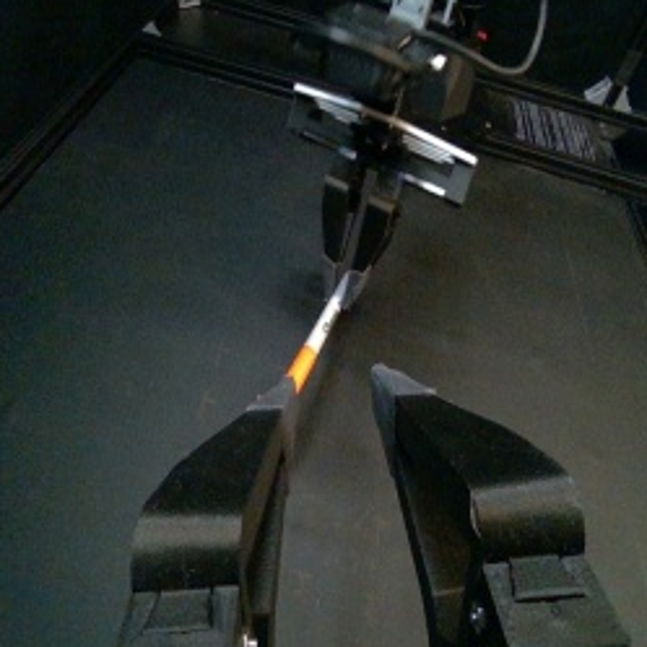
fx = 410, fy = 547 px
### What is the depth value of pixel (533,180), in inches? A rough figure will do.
22 inches.

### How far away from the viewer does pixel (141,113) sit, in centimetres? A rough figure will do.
53 centimetres.

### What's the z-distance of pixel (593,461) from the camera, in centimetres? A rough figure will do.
36 centimetres.

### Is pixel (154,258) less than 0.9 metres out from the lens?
Yep.

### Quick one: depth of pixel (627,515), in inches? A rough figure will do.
13 inches.

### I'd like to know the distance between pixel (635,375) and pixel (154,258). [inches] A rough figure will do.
20 inches.

